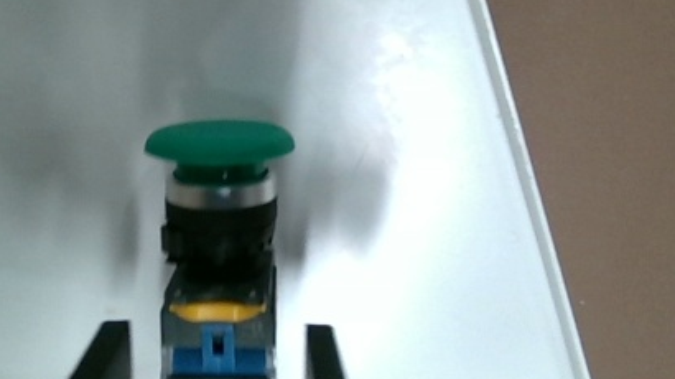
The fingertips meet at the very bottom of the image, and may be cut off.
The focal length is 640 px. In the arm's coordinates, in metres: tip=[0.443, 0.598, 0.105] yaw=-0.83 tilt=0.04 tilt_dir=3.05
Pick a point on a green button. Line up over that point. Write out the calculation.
Green button: at (219, 244)
Where the gripper would land: (225, 334)
Offset right in the picture ≈ -0.001 m
Offset up in the picture ≈ 0.024 m
Picture right, in the arm's axes = (cos(yaw), sin(yaw)) = (cos(-0.83), sin(-0.83)) = (0.675, -0.738)
Picture up, in the arm's axes = (-sin(yaw), cos(yaw)) = (0.738, 0.675)
Move = offset right × picture right + offset up × picture up = -0.001 × (0.675, -0.738) + 0.024 × (0.738, 0.675) = (0.017, 0.017) m
Target = tip + move = (0.443, 0.598) + (0.017, 0.017) = (0.460, 0.615) m
Distance to move = √(0.017² + 0.017²) = 0.024 m
Lined up before the move (within 0.02 m)? 0.024 ≥ 0.02, so no
